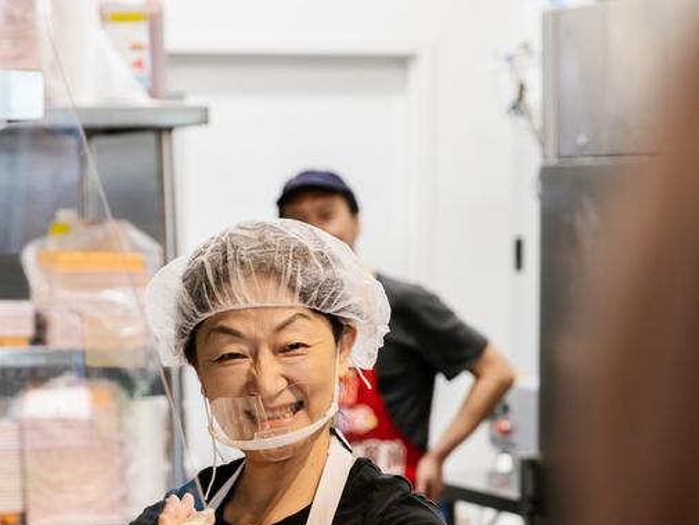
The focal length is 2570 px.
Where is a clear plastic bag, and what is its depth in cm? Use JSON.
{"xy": [94, 290], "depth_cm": 458.6}
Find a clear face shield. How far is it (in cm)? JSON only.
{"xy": [267, 419], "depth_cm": 279.8}
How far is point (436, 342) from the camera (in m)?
5.38
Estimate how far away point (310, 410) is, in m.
2.82
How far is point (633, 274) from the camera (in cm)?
151.0
